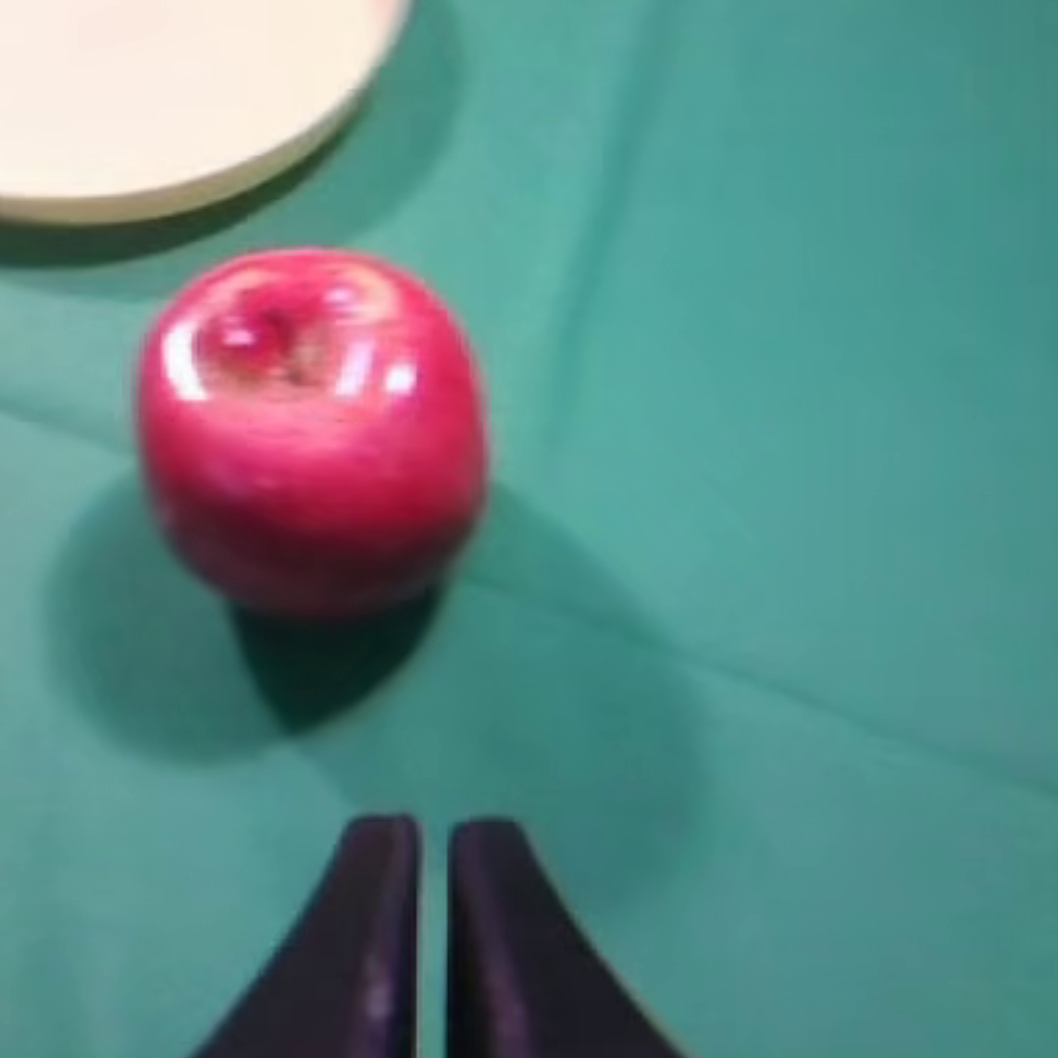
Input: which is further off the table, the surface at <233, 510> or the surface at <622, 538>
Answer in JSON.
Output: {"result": "surface at <233, 510>"}
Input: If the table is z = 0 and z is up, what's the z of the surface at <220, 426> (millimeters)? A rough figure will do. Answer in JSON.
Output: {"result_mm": 68}
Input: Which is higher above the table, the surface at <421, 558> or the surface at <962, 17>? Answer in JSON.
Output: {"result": "surface at <421, 558>"}
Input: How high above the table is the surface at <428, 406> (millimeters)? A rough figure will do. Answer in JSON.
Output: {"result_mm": 62}
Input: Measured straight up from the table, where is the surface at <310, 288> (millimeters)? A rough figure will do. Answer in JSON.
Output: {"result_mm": 69}
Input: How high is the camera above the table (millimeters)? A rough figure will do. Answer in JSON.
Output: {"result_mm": 282}
